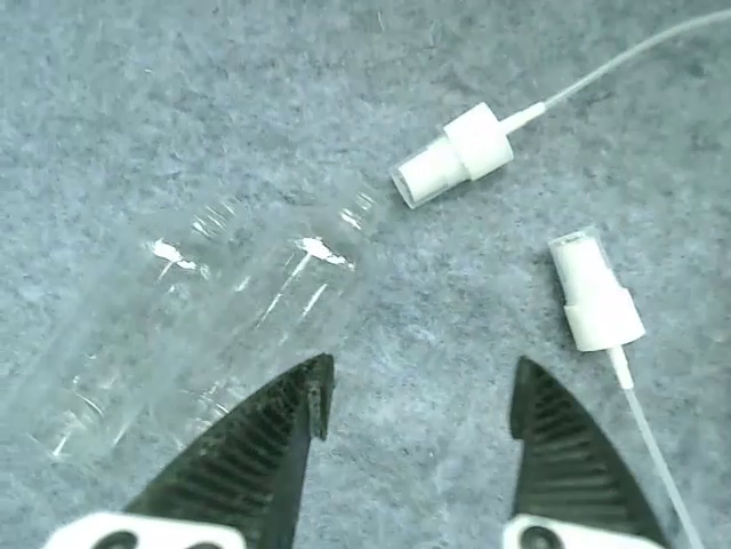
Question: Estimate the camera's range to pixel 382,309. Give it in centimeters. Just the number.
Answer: 20.4

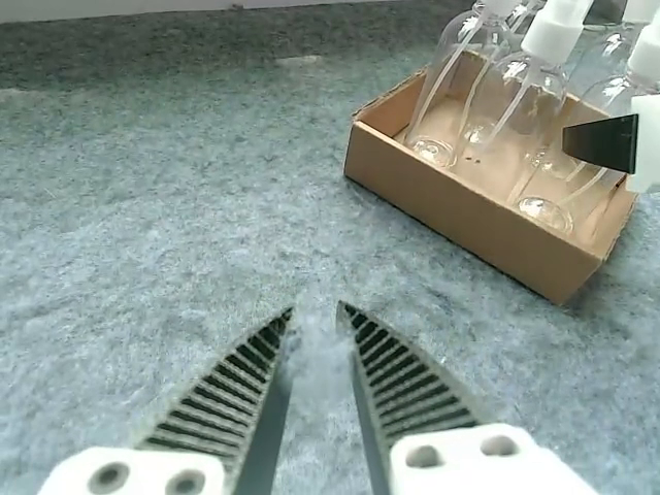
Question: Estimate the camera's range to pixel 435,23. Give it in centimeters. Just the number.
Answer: 48.4

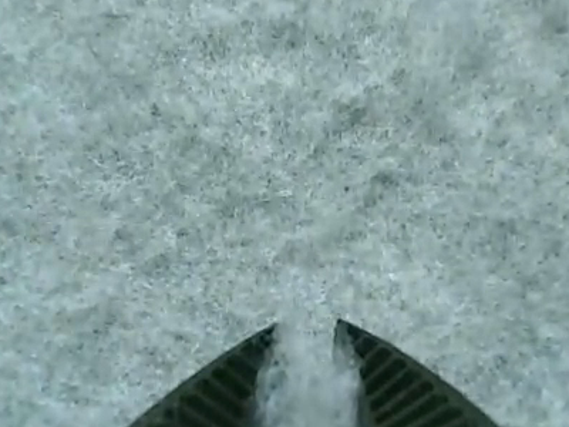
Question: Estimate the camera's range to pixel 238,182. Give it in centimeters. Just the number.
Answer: 14.3

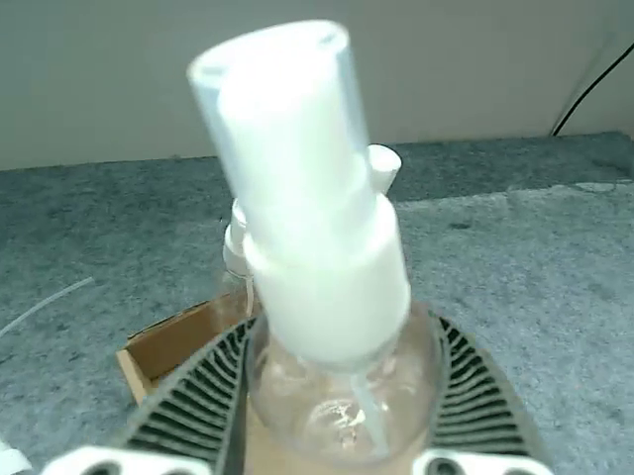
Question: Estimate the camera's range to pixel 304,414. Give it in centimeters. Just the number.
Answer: 10.3

